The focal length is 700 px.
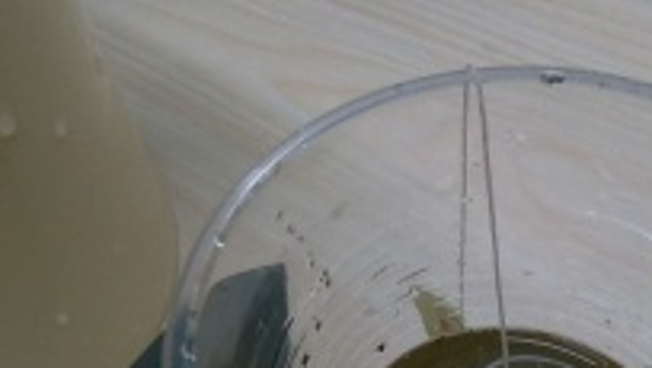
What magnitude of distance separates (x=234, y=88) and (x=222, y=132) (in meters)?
0.024

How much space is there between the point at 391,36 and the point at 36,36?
155 millimetres

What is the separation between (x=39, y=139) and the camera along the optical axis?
0.427ft

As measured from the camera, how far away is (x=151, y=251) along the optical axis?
17.7 centimetres

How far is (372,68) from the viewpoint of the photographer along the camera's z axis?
0.251 meters

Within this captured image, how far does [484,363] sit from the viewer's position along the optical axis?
0.125m

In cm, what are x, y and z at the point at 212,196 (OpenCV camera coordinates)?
(-3.2, 0.4, 21.5)

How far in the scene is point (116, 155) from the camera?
158 mm

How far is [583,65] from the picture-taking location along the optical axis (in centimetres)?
23.7

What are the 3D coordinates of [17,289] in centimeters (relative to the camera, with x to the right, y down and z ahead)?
(-5.5, 1.9, 13.4)

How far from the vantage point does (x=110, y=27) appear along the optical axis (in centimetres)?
29.0

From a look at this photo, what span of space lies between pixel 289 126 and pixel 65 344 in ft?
0.350

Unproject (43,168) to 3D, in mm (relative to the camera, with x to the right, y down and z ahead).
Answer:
(-48, -2, 132)

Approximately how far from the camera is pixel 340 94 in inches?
9.55

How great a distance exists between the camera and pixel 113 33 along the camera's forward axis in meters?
0.287
